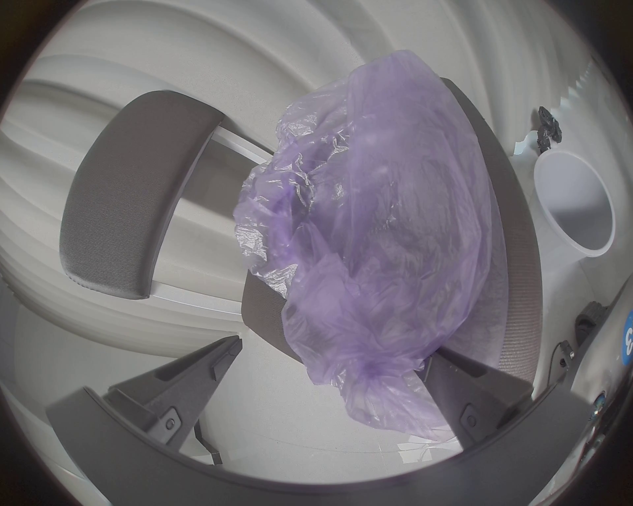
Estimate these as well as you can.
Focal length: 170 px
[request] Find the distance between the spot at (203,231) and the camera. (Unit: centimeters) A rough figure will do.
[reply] 46
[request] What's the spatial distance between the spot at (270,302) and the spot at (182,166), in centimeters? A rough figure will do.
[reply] 28
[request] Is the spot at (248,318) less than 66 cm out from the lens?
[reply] yes
